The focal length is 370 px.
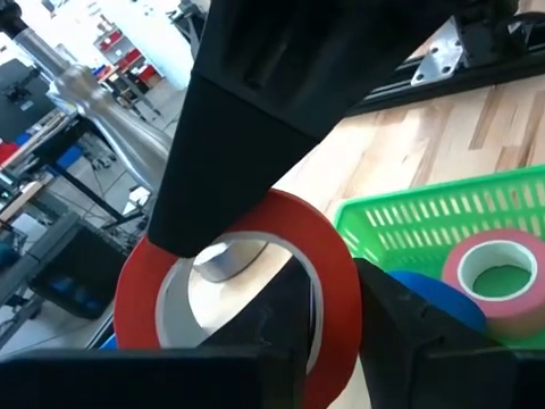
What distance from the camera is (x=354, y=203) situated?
27.2 cm

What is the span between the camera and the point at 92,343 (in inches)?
18.02

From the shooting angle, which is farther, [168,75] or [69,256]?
[168,75]

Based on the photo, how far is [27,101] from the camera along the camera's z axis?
9.380 feet

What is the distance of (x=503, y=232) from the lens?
21.7cm

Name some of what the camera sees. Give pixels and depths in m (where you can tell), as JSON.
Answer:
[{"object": "blue roll", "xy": [429, 298]}, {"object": "pink roll", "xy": [501, 273], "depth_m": 0.223}, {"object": "green tray", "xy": [452, 210], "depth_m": 0.240}]

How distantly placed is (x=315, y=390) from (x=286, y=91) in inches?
2.67

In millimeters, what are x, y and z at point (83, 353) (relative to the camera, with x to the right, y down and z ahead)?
(-19, 15, 37)

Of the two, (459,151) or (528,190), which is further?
(459,151)

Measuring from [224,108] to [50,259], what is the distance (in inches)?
114.37

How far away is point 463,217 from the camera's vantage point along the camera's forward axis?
9.41 inches

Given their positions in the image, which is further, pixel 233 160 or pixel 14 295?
pixel 14 295

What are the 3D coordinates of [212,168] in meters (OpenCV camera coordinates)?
(-0.012, -0.007, 0.075)

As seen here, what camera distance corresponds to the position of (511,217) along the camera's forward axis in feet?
0.732

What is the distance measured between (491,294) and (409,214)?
7.3 cm

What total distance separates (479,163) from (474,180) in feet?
0.321

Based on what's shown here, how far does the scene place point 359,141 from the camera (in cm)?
44.1

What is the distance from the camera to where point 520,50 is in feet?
1.102
